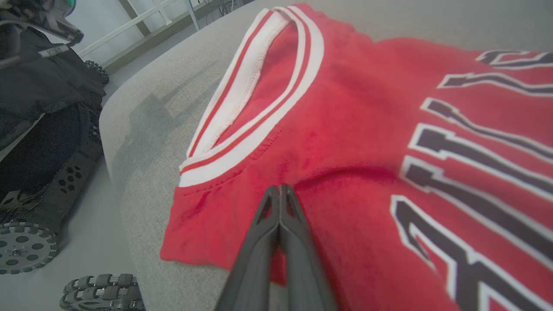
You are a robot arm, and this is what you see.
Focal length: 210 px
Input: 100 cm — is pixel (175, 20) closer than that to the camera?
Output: No
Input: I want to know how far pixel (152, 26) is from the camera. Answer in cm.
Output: About 181.3 cm
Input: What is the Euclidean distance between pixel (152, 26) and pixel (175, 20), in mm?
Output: About 238 mm
